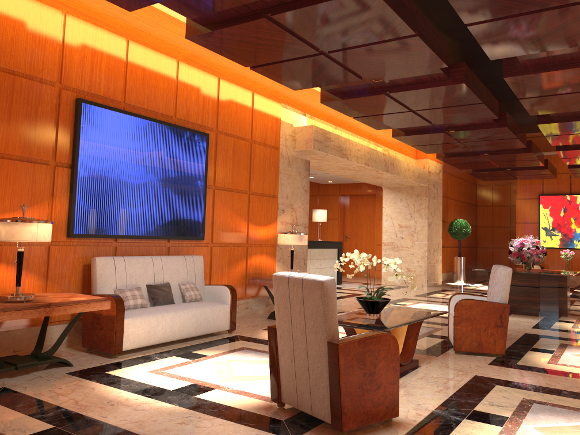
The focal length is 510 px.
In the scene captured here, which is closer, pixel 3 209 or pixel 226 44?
pixel 3 209

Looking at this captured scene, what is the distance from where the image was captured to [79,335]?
17.8 ft

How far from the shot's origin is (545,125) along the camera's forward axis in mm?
8780

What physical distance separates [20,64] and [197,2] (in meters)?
1.79

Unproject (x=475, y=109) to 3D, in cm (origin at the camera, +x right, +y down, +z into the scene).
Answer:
(289, -168, 787)

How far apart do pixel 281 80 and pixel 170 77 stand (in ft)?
4.73

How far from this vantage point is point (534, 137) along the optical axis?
13.9m

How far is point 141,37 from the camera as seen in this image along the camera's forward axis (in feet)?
19.8

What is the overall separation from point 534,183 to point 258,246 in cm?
1231

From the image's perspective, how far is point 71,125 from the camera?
5265mm

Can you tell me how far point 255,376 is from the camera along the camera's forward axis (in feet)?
14.7

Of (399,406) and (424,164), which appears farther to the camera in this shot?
(424,164)

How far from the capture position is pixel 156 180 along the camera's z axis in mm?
6171

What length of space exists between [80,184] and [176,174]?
1375 mm

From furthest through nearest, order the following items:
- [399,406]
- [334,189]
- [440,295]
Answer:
[334,189]
[440,295]
[399,406]

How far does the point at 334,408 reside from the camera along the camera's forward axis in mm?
3149

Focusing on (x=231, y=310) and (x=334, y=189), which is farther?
(x=334, y=189)

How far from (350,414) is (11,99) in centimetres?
409

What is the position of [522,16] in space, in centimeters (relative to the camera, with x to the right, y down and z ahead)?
(212, -184, 458)

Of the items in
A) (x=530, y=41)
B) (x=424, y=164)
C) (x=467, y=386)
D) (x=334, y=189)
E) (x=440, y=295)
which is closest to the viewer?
(x=467, y=386)

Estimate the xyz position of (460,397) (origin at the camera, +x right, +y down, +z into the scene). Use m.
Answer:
(1.32, 1.40, 4.03)

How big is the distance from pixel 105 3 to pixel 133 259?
2.87 metres

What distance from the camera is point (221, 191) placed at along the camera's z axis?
7246mm
